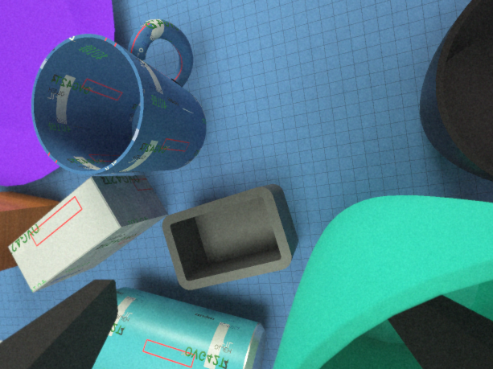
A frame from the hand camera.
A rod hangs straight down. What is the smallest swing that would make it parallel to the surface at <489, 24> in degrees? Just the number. 13
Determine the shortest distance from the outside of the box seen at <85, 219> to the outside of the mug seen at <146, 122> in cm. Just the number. 0.8
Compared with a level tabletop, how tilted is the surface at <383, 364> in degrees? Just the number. 86
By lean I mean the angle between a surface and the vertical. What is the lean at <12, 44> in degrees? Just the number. 90
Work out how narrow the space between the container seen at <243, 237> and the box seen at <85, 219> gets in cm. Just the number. 2.1
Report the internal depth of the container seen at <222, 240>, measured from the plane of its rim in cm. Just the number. 4.0
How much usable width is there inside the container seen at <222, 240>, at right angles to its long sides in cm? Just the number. 4.0
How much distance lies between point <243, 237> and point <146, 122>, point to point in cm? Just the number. 11.4
